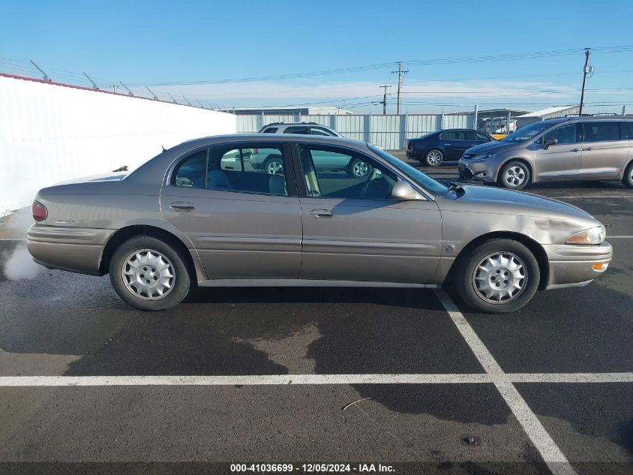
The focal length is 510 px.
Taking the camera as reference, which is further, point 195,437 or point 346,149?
point 346,149

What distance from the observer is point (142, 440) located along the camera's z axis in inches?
110

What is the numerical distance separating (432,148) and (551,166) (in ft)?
28.1

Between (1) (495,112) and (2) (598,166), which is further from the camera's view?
(1) (495,112)

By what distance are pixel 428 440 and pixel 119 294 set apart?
118 inches

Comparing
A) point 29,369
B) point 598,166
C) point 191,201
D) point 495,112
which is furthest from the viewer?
point 495,112

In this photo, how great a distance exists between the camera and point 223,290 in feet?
17.1

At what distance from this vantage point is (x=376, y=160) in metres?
4.47

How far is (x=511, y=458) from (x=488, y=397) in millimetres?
596

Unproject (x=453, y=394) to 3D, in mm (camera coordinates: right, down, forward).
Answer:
(868, 994, 3251)

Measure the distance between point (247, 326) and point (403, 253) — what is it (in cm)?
145

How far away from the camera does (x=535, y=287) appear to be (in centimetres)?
444

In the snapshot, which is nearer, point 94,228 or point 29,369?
point 29,369

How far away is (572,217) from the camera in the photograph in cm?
445

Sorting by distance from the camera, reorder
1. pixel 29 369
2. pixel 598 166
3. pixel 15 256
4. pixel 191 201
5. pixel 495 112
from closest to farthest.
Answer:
1. pixel 29 369
2. pixel 191 201
3. pixel 15 256
4. pixel 598 166
5. pixel 495 112

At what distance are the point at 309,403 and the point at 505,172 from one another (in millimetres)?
9912

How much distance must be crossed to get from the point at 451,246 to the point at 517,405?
1551 millimetres

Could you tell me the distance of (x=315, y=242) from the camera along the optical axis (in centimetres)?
434

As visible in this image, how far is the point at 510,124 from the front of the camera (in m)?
52.5

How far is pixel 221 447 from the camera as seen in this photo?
2730 millimetres

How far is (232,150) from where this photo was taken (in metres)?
4.58

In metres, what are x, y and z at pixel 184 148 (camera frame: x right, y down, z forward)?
(-1.18, -0.79, 4.55)

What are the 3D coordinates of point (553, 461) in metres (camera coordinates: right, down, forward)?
(1.21, 1.14, 2.62)
